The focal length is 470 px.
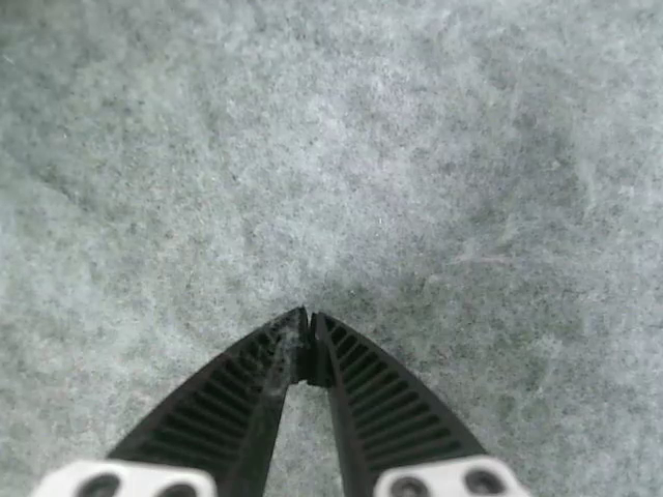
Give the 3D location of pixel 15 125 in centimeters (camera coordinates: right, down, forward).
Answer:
(-9.6, -3.6, 13.7)

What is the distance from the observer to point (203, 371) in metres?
0.101

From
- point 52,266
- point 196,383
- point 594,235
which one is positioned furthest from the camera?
point 594,235

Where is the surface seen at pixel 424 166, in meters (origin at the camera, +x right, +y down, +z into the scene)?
(0.028, -0.028, 0.156)

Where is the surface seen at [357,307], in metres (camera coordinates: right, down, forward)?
(0.005, 0.019, 0.149)

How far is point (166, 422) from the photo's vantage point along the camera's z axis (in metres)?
0.086

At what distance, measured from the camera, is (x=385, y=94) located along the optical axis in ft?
0.510

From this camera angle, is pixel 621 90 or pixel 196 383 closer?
pixel 196 383

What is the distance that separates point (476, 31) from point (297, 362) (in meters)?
0.125

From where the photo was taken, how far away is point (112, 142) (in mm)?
141

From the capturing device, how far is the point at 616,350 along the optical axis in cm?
16.2

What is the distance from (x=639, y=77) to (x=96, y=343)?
20.2 cm

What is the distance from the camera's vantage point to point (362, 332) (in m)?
0.150

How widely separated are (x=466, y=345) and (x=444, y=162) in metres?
0.061

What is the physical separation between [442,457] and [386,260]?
0.253 feet

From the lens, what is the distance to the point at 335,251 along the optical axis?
0.492ft

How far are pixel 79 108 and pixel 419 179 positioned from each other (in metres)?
0.107

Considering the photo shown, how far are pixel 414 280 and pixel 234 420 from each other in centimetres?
7.9

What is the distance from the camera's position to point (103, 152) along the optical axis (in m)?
0.140

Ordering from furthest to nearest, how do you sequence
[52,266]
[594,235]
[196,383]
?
[594,235] > [52,266] > [196,383]

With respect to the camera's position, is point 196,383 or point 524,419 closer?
point 196,383

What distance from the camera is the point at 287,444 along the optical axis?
142 mm

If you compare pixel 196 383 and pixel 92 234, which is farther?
pixel 92 234
